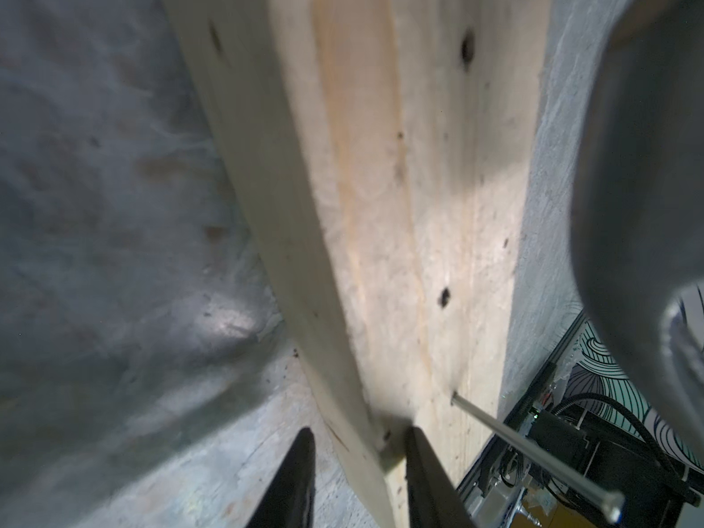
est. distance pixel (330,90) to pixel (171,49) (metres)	0.041
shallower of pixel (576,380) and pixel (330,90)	pixel (330,90)
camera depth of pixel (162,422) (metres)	0.083
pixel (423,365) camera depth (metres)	0.087
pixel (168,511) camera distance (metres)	0.092
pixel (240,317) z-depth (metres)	0.089
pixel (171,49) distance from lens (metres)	0.062
